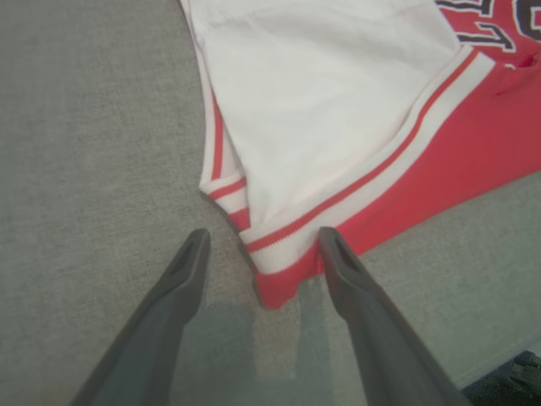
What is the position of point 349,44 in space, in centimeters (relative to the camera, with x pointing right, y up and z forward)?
(3.8, 7.7, 13.6)

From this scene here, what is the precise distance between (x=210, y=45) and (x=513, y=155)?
16.8cm

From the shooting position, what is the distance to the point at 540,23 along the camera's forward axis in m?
0.185

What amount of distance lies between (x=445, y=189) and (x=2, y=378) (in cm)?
19.9

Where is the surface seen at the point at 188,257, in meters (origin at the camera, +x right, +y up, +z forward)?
(-0.026, -0.017, 0.087)

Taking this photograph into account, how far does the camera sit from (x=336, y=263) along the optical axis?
0.085 m

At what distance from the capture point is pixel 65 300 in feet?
0.325

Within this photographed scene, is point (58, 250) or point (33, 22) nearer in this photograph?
point (58, 250)

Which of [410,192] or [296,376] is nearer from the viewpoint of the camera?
[296,376]

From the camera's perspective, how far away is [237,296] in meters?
0.111

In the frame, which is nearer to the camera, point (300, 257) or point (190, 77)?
point (300, 257)

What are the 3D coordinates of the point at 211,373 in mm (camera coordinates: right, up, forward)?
(-23, -65, 102)

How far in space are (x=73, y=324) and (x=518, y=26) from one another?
0.985 feet

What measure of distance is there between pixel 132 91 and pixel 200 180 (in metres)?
0.053

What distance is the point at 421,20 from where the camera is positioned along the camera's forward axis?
14.1 centimetres

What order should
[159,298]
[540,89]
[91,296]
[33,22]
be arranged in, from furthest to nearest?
[540,89]
[33,22]
[91,296]
[159,298]

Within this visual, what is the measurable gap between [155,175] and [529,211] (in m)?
0.196

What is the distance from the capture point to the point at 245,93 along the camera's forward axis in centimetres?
12.6

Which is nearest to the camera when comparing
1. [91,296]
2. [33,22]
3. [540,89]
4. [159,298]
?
[159,298]

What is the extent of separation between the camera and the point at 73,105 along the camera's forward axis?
0.390 ft

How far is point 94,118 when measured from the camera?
119 millimetres

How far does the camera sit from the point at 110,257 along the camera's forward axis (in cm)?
10.6

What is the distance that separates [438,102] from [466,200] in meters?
0.052
